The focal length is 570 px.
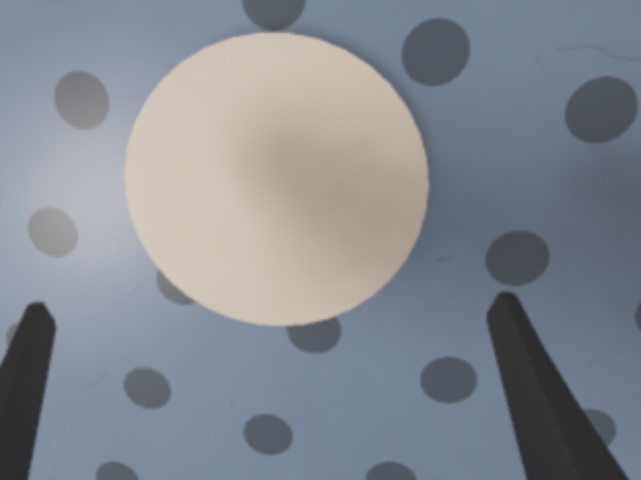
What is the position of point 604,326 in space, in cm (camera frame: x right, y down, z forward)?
(9.7, 2.9, 21.3)

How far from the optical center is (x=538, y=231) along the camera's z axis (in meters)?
0.201

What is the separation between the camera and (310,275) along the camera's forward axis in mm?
205

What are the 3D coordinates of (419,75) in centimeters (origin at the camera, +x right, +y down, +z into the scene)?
(3.1, -5.2, 18.3)

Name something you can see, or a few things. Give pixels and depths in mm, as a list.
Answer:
- coaster (277, 178): 192 mm

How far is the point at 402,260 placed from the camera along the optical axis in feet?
0.663

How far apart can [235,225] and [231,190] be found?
1.3cm

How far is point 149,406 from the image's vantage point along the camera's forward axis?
234 millimetres

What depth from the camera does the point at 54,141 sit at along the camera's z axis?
19.3 centimetres

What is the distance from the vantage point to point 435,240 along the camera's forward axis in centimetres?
20.3

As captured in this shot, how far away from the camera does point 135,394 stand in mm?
232

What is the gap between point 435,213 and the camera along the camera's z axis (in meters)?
0.200
